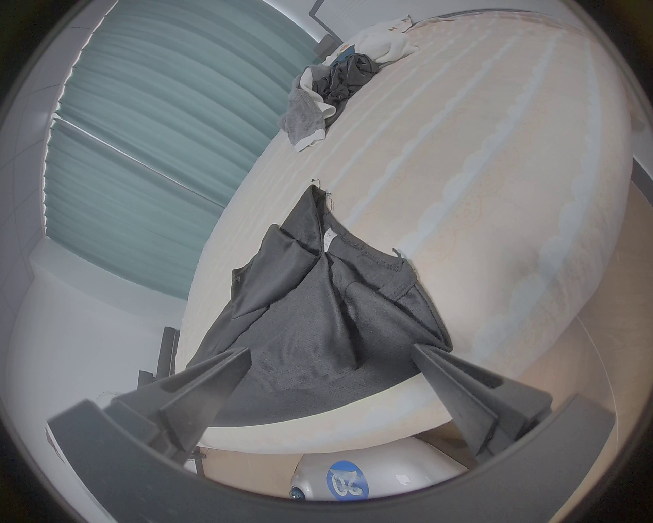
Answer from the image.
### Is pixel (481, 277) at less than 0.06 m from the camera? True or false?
false

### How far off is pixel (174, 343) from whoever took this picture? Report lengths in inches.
66 in

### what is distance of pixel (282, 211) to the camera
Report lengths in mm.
314 mm

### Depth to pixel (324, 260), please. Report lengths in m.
0.17 m

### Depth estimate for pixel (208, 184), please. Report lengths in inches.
55 in

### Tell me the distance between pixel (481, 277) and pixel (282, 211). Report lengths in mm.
306 mm

